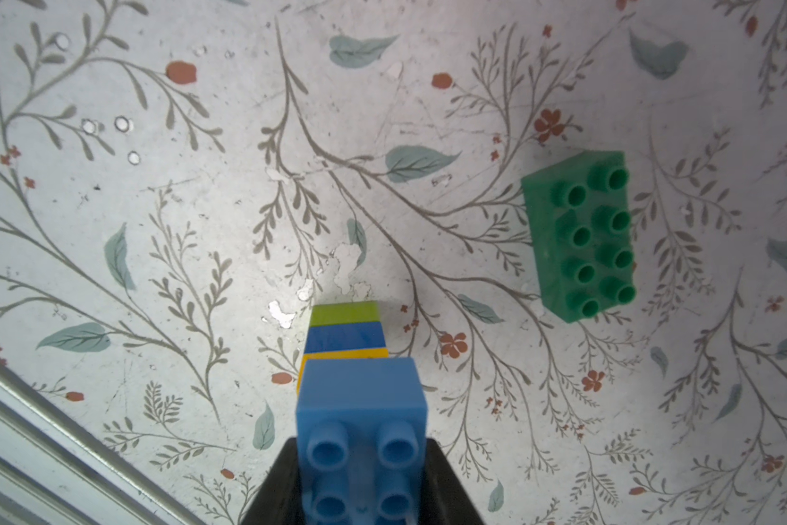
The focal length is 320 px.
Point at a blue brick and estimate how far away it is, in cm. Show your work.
Position in the image: (362, 404)
Edge pixels: (299, 464), (423, 461)
Span in pixels = √((423 - 299)² + (464 - 461)²) = 124 px
Physical span ≈ 2.9 cm
Depth = focal length × physical span / span in pixels = 320 × 2.9 / 124 = 7.5 cm
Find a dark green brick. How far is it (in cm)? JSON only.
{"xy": [579, 221], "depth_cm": 13.0}
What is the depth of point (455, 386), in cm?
17.7
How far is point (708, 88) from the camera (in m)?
0.136
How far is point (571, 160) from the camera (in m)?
0.136
